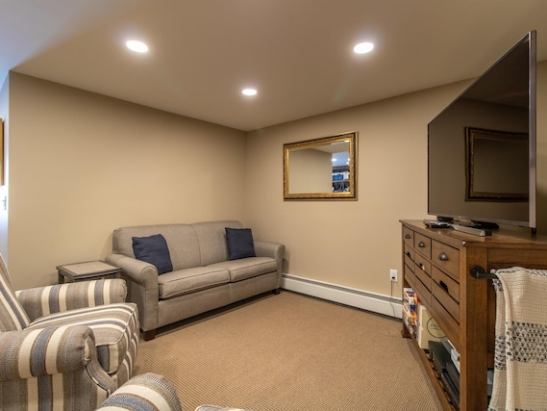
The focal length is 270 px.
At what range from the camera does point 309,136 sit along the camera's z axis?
3609 millimetres

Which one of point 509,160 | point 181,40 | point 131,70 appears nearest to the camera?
point 509,160

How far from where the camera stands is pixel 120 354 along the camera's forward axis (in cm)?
136

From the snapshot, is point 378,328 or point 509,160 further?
point 378,328

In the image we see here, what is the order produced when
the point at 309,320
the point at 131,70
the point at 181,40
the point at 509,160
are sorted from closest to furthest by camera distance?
the point at 509,160 < the point at 181,40 < the point at 131,70 < the point at 309,320

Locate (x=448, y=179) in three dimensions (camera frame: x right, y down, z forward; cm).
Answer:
(121, -18, 185)

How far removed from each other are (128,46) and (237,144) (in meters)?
2.42

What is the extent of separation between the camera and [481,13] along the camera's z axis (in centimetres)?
157

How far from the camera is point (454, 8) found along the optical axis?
1.53 metres

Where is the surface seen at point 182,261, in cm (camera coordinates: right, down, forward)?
(-105, 64, 317)

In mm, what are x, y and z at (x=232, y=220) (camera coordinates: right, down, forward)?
(-613, 228, 4066)

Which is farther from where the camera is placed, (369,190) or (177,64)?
(369,190)

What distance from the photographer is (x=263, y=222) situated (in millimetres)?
4176

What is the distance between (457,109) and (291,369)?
2.08 m

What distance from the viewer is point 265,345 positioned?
230cm

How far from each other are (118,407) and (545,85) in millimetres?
3243

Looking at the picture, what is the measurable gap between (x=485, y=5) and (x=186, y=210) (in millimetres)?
3413

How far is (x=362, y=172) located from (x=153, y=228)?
8.15 ft

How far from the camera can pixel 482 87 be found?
143 cm

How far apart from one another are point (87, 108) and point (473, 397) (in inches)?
145

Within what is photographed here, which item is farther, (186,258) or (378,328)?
(186,258)

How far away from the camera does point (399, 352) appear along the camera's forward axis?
2.15 m

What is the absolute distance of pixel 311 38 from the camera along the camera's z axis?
1842 mm
